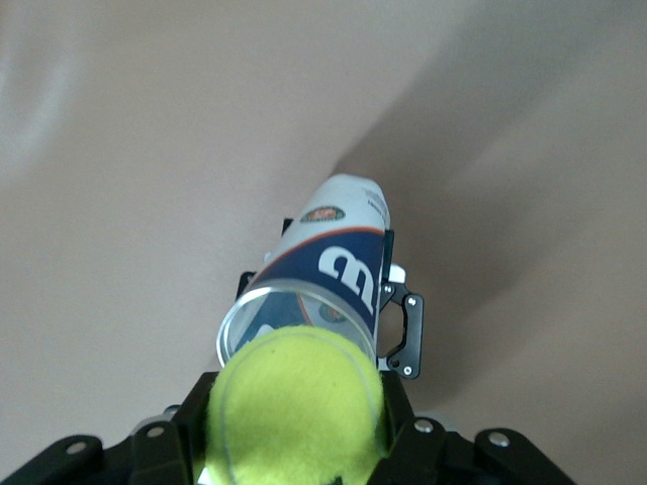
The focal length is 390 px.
> Which is the more faraway one, the can at pixel (329, 265) or the tennis ball at pixel (295, 404)?
The can
> 42 inches — is the spot at (65, 325) closer than that to the camera? (yes/no)
Yes
> how far the tennis ball at pixel (295, 404) from the spot at (601, 346)
Use inches. Roughly is fine.
16 inches
> Of the two, the spot at (277, 432) and the spot at (144, 300), which one is farther back?
The spot at (144, 300)
> depth of the spot at (223, 128)
Use inches. Roughly is fine.
14 inches
> Report the depth value at the spot at (386, 18). Use inches. Roughly is fine.
12 inches
> the depth at the spot at (601, 346)? Use inches. Roughly is fine.
15 inches
> i need the depth for the spot at (585, 464)
Use inches. Roughly is fine.
18 inches
